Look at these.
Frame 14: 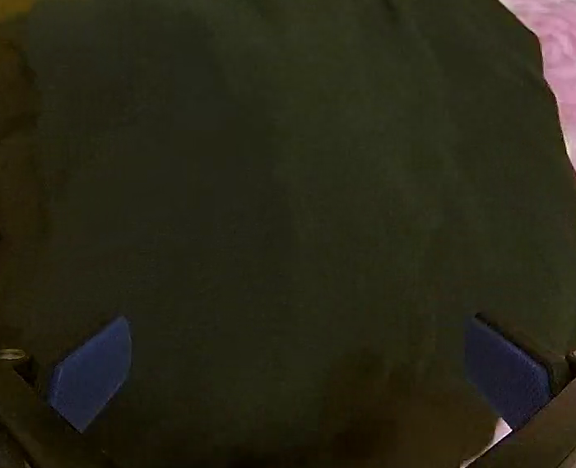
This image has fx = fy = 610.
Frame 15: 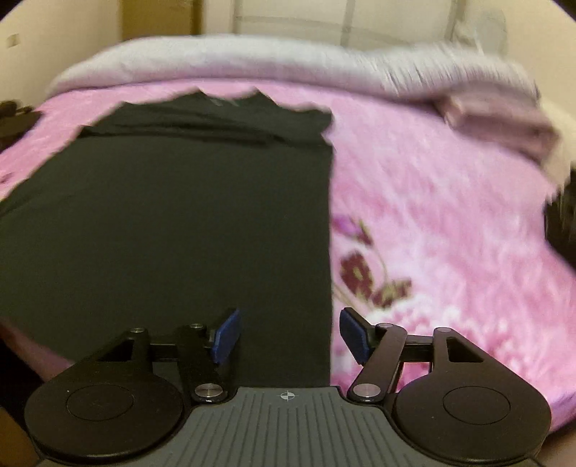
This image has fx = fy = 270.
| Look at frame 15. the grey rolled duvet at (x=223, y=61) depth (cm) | 62.4 |
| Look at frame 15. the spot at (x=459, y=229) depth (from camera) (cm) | 29.6 |
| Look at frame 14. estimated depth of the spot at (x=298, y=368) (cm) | 20.3 |
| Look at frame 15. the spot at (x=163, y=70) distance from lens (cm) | 63.9 |
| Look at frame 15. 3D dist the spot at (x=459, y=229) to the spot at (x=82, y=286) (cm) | 41.5 |
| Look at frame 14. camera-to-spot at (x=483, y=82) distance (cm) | 29.0 |
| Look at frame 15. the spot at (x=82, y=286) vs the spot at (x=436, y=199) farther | spot at (x=436, y=199) |
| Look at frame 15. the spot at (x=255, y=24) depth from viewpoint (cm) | 146.3 |
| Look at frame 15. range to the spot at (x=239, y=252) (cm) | 22.8 |
